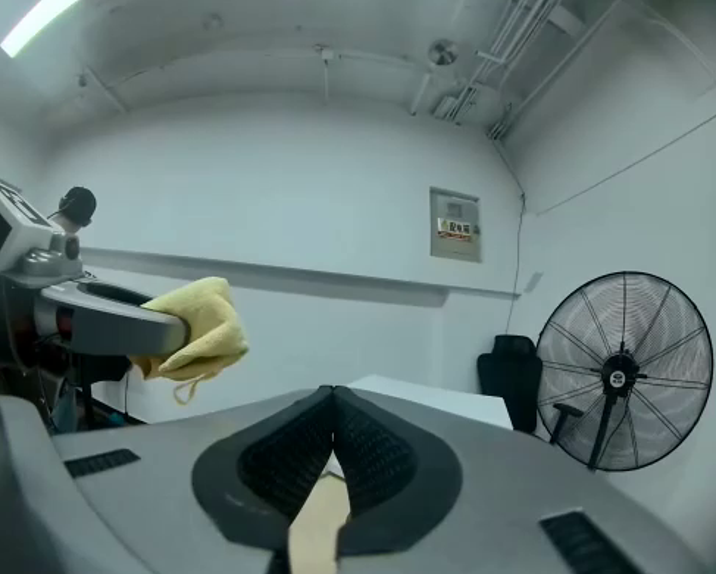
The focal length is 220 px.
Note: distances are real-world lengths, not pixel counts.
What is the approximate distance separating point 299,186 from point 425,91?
54.12 inches

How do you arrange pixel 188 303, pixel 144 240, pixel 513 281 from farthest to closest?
pixel 513 281 > pixel 144 240 > pixel 188 303

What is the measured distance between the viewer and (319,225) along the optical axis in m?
1.43

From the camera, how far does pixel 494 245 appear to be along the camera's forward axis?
1639mm

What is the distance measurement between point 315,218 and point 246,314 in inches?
32.46

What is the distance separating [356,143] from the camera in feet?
5.01

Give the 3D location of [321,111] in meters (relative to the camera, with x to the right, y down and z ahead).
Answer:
(-0.273, -1.456, 1.511)

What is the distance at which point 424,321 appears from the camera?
5.334 ft

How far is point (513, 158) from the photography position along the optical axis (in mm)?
1714

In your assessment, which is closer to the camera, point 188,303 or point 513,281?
point 188,303

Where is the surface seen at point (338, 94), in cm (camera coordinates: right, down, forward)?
(-12.7, -167.8, 155.3)

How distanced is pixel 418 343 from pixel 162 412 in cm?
211.1

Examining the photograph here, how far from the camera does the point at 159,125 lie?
4.178 feet

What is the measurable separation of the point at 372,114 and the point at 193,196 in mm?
1599

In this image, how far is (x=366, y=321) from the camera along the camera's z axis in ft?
5.12

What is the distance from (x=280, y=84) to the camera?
1.41 meters

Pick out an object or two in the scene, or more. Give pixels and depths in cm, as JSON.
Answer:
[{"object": "yellow cloth", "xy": [193, 327], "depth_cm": 13.2}]

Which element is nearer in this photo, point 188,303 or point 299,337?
point 188,303
